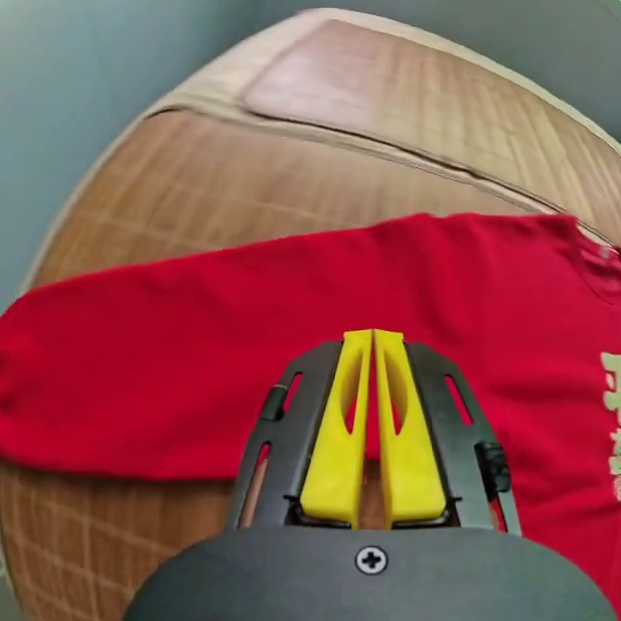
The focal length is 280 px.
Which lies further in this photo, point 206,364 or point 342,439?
point 206,364

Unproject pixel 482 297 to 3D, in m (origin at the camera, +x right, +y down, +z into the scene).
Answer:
(0.177, -0.017, 0.259)

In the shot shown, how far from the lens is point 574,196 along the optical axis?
360 mm

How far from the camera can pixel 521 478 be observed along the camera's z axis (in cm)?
19.2

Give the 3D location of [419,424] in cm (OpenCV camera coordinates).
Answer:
(3.1, 3.3, 7.5)

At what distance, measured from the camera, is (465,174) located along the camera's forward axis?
33.9 centimetres

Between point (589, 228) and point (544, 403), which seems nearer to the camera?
point (544, 403)

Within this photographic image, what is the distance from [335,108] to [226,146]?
6.92 inches

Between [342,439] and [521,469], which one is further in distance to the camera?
[521,469]

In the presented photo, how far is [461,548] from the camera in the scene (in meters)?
0.038

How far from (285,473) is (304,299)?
19.7 centimetres

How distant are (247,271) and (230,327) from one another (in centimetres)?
5.5

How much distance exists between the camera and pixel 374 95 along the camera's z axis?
401 millimetres

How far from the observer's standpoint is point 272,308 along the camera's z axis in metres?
0.252

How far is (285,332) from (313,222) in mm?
120

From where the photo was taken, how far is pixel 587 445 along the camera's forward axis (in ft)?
0.652

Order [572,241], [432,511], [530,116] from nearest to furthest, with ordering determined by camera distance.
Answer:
[432,511], [572,241], [530,116]

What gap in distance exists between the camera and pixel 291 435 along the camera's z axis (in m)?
0.077

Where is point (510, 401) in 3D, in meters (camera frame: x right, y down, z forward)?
(0.194, 0.087, 0.222)

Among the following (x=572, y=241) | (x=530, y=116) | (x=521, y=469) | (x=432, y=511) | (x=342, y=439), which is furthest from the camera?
(x=530, y=116)

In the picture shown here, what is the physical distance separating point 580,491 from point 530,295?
0.251m

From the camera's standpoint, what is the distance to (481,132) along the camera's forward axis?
1.292ft

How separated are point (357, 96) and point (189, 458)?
0.532 meters
